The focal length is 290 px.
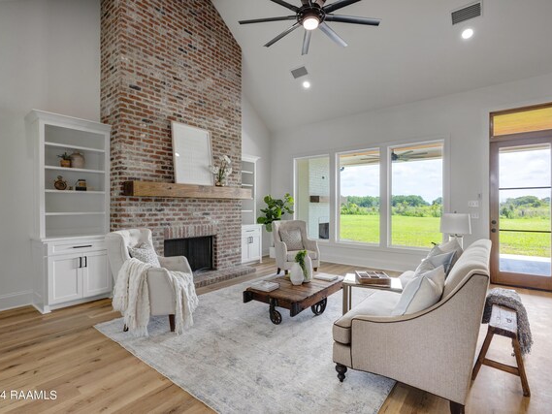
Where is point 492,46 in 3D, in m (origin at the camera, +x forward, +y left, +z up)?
(3.95, -2.97, 2.21)

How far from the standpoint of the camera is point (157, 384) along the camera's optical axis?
204cm

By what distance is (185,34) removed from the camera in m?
4.71

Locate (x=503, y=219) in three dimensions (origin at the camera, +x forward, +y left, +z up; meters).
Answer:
(4.42, -3.49, -0.19)

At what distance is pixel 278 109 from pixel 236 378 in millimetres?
5592

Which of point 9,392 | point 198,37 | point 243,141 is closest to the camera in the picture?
point 9,392

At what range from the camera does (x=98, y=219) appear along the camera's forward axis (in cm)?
426

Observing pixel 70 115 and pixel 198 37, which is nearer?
pixel 70 115

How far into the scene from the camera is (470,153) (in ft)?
15.1

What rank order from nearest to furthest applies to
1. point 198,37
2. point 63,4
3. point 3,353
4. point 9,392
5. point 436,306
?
point 436,306, point 9,392, point 3,353, point 63,4, point 198,37

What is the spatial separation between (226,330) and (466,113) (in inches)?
190

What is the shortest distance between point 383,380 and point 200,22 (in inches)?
219

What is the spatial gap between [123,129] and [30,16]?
1698mm

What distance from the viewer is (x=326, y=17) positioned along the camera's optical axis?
2.97 m

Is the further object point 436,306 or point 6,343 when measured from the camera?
point 6,343

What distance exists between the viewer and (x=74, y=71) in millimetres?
4064

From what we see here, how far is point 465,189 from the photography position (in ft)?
15.3

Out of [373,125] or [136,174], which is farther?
[373,125]

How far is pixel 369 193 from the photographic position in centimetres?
586

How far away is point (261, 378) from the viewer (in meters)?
2.08

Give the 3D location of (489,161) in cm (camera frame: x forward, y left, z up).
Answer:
(447, -332, 71)

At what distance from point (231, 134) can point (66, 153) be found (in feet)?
8.40

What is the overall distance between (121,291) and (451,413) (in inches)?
109
